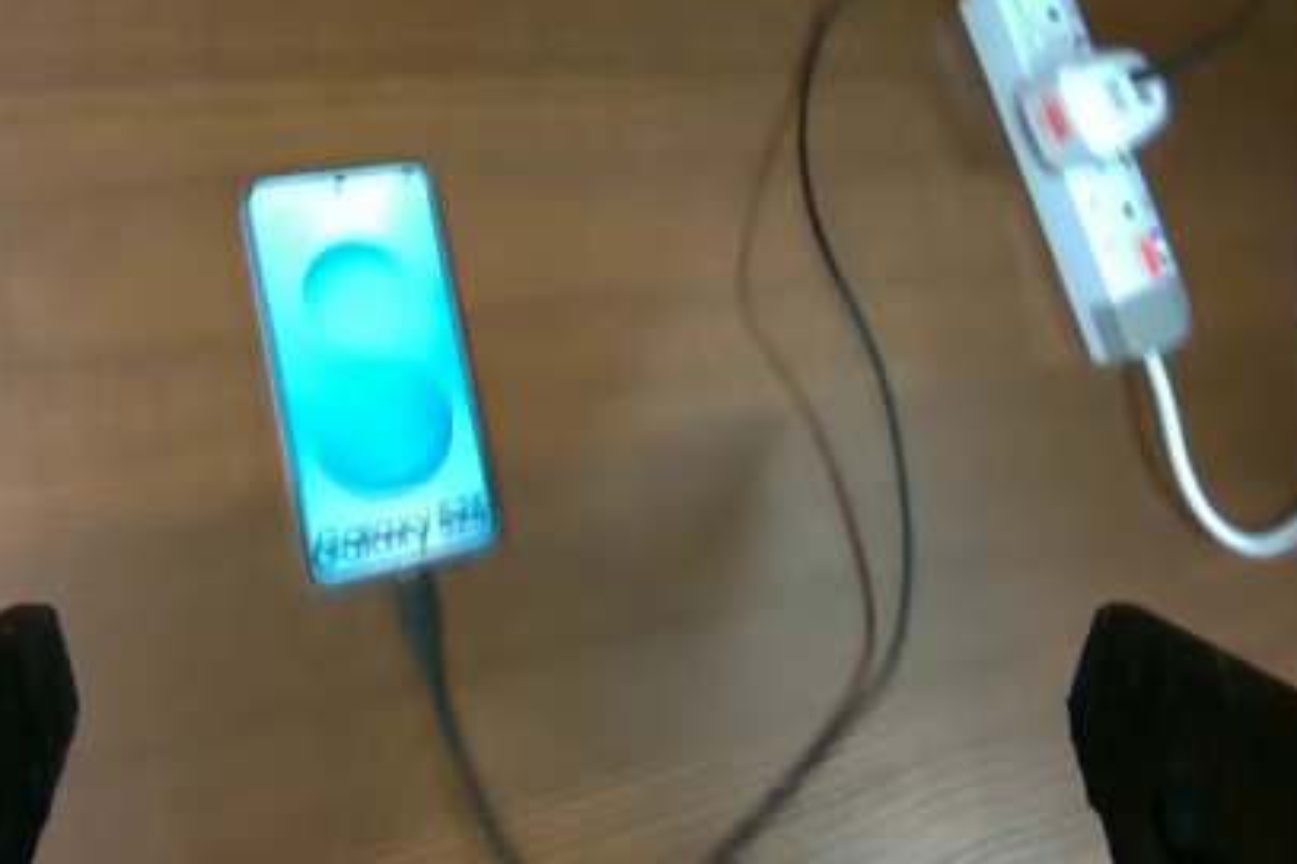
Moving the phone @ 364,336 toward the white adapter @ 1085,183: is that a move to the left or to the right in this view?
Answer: Right.
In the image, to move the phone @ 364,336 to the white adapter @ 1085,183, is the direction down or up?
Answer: Up.
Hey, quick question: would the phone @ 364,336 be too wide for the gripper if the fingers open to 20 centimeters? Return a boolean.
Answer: False
